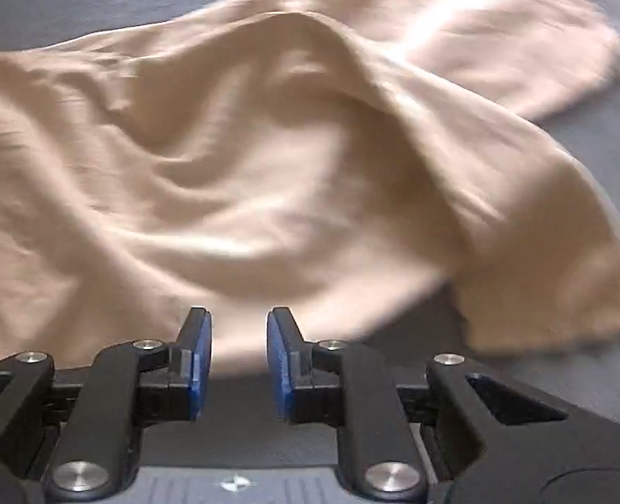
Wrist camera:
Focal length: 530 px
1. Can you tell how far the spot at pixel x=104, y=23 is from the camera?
386 mm
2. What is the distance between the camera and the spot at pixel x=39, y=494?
55 mm
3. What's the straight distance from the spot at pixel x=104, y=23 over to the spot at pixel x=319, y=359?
389 mm
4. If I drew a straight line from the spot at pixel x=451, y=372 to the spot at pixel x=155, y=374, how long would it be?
55 mm
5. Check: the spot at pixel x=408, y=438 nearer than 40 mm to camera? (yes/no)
no
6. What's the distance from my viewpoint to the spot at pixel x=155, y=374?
97 mm
